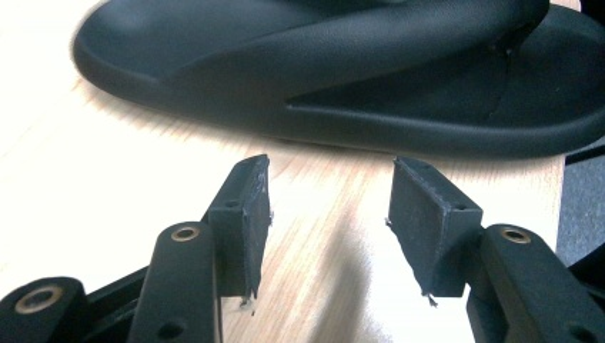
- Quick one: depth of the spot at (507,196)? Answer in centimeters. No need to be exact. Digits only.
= 14
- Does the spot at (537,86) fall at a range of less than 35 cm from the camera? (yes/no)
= Yes
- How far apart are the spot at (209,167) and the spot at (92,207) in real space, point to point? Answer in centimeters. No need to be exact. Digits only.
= 6
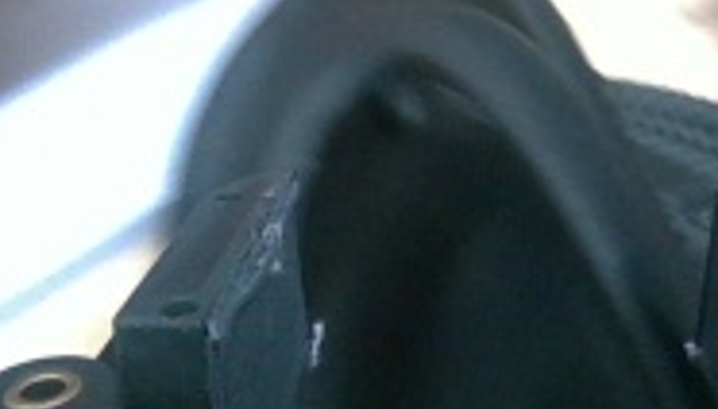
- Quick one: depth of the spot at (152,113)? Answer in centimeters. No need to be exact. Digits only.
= 25
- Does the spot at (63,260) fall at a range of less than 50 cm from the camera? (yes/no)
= Yes
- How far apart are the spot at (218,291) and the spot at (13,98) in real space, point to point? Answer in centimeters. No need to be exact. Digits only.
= 20
